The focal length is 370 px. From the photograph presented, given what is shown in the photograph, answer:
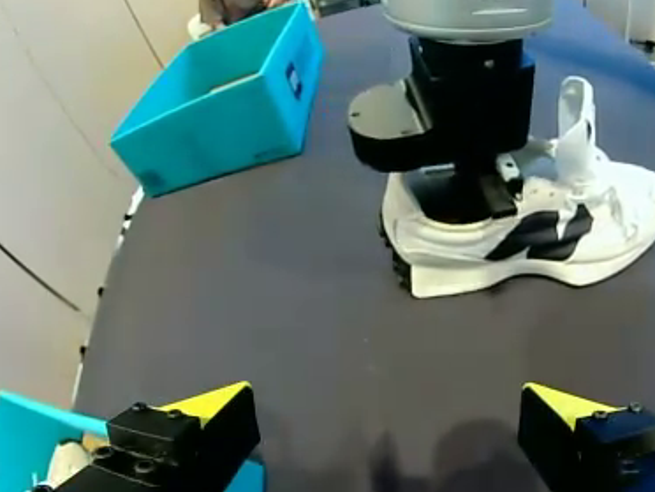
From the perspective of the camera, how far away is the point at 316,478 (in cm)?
27.0

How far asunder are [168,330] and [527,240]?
407mm

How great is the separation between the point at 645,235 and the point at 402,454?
0.288m

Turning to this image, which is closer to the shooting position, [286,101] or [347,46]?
[286,101]

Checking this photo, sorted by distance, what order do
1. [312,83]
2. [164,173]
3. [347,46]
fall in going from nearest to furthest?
[164,173], [312,83], [347,46]

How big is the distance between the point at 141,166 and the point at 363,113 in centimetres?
47.7

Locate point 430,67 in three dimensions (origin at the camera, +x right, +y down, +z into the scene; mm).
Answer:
(53, -97, 180)

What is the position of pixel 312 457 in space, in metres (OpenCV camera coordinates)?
(-0.019, 0.179, 0.282)

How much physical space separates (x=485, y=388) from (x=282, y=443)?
7.18 inches

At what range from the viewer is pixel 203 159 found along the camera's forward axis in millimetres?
547

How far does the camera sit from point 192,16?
204.2 cm

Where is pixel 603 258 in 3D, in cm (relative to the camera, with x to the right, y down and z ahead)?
(23.7, 1.1, 25.9)

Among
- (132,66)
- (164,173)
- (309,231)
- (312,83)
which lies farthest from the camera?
(132,66)

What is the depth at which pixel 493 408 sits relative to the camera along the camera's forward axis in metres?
0.254

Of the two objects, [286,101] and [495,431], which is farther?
[286,101]

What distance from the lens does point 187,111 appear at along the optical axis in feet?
1.560

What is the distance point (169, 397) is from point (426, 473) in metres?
0.281

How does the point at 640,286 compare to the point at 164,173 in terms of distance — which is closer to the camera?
the point at 640,286

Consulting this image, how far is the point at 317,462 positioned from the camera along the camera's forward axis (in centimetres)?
27.8

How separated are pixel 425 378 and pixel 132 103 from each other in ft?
7.917

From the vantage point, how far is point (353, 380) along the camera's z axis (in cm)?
31.3

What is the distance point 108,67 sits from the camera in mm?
1780

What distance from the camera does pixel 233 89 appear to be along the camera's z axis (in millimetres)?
446
